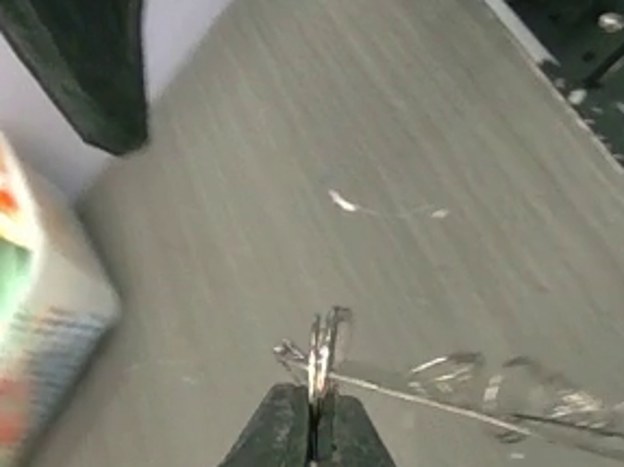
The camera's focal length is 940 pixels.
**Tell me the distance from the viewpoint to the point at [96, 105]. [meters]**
0.170 metres

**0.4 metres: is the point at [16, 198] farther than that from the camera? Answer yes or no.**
yes

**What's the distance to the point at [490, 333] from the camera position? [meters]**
0.505 metres

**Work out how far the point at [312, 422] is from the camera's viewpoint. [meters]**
0.129 metres

